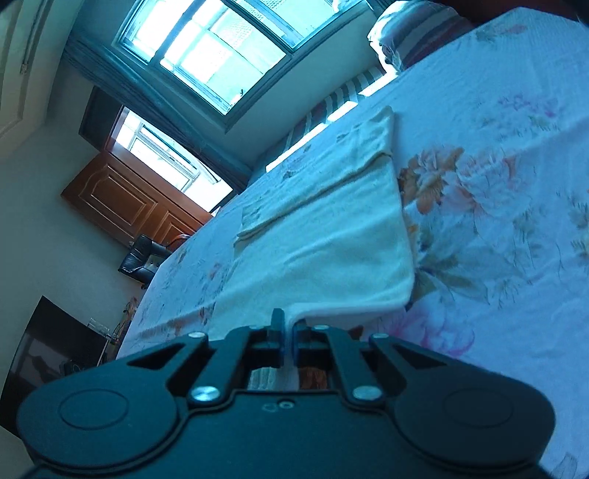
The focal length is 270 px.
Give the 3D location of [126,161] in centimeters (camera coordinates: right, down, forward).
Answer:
(-174.8, -95.7, 247.1)

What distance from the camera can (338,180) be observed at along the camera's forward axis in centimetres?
45.1

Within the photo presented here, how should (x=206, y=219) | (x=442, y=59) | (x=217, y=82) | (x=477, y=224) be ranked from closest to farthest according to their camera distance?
1. (x=477, y=224)
2. (x=442, y=59)
3. (x=217, y=82)
4. (x=206, y=219)

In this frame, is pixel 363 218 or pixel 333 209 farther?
pixel 333 209

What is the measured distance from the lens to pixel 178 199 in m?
2.80

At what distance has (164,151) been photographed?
3724 mm

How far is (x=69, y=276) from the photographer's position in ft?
6.07

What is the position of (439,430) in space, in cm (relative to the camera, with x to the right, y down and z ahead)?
(3.2, 3.8, 4.2)

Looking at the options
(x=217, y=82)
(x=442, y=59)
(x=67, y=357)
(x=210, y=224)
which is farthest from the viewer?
(x=217, y=82)

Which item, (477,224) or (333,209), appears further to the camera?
(333,209)

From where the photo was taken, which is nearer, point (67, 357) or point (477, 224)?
point (477, 224)

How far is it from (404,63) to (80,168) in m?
2.93

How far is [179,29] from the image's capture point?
1.50 metres

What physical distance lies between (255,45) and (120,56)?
120.8cm

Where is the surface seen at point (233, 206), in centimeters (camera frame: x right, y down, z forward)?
(-17.8, -14.3, 87.4)

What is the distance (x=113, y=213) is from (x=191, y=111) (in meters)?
1.23

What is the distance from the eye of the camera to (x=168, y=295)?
3.014 ft

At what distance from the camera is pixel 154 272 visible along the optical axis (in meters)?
2.19

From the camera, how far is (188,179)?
13.310ft

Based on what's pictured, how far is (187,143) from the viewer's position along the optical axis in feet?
6.81

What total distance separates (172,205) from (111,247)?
79.7 cm

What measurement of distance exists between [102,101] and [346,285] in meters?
2.86

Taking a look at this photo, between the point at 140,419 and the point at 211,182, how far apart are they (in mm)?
4097
